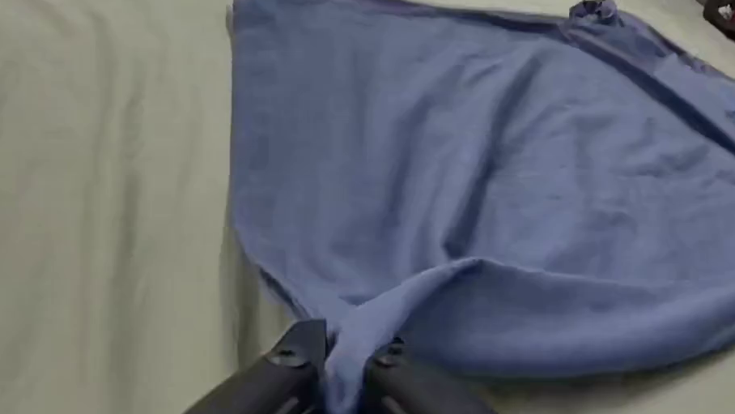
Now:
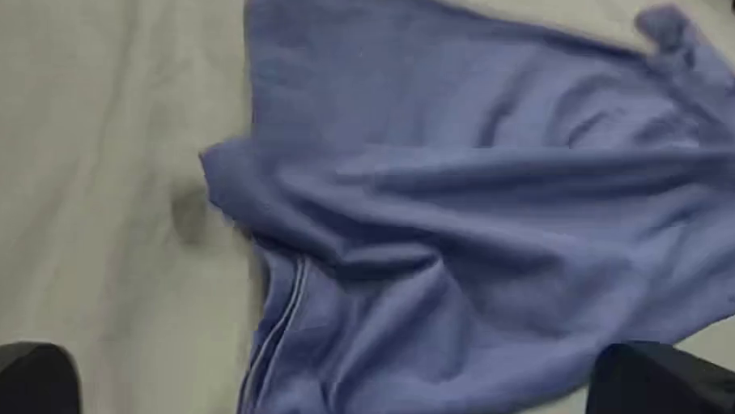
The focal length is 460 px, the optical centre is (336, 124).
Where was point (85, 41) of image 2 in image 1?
[72, 109]
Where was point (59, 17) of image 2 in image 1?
[46, 86]
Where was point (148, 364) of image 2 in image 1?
[147, 409]
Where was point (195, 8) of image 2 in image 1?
[174, 71]
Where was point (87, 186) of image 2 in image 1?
[81, 247]
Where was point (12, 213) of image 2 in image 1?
[12, 275]
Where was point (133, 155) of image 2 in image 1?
[122, 215]
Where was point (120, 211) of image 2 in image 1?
[113, 268]
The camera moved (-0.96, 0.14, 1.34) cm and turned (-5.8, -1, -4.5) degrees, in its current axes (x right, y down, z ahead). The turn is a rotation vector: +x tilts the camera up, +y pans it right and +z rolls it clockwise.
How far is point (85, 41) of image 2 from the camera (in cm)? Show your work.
Match in image 1: (72, 109)
Lens distortion: too large to triangulate
Depth ≈ 26.3 cm
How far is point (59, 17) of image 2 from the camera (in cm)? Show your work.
Match in image 1: (46, 86)
Lens distortion: too large to triangulate
Depth ≈ 27.8 cm
